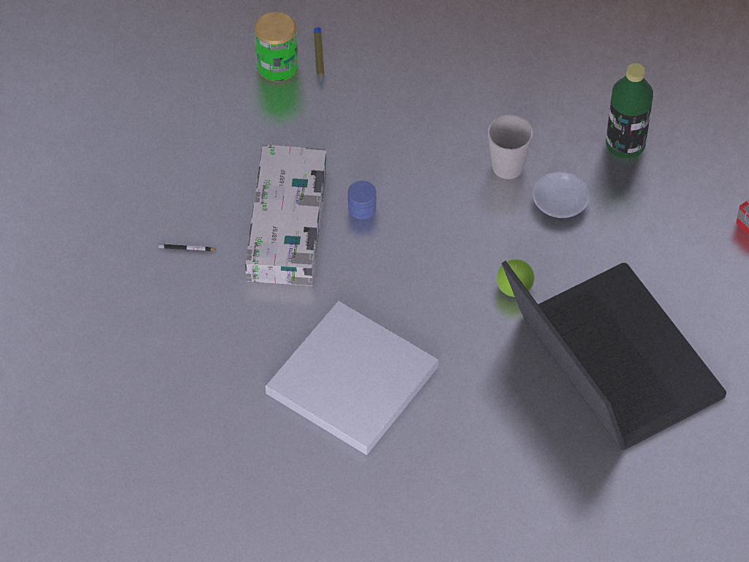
Q1. Please work out how wide the can at (276,46) is.
A. 0.01 m
B. 0.07 m
C. 0.04 m
D. 0.02 m
A1. B. 0.07 m

Q2. I'm wondering how far the marker at (319,54) is from the can at (276,46).
A. 0.18 m
B. 0.08 m
C. 0.12 m
A2. C. 0.12 m

Q3. What is the length of the can at (276,46) at its widest or tallest, whichever is longer?
A. 0.22 m
B. 0.12 m
A3. B. 0.12 m

Q4. Between the pencil at (186,247) and the laptop at (621,353), how far is it?
A. 1.21 m
B. 1.96 m
C. 0.75 m
A4. C. 0.75 m

